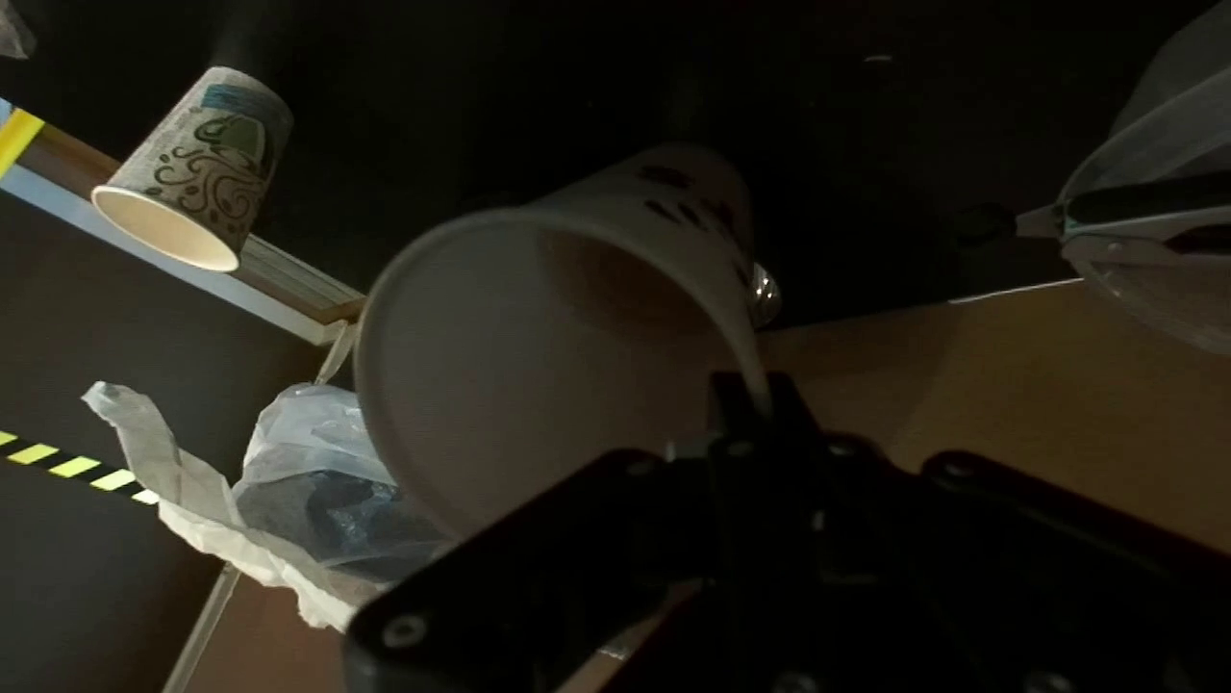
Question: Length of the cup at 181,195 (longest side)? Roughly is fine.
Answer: Approx. 0.13 metres

